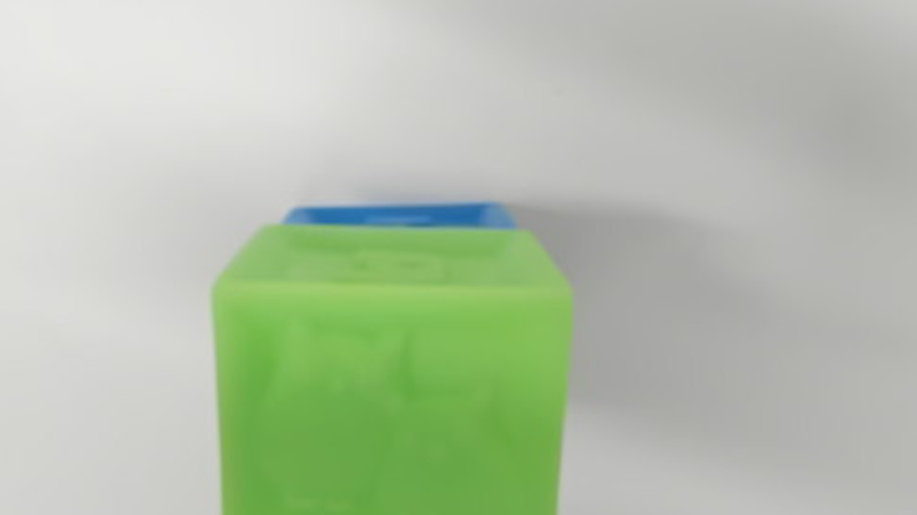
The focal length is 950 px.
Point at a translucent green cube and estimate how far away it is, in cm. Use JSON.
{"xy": [395, 361], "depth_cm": 14.7}
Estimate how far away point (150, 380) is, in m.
0.260
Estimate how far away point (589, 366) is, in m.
0.256
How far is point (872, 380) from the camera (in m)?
0.256
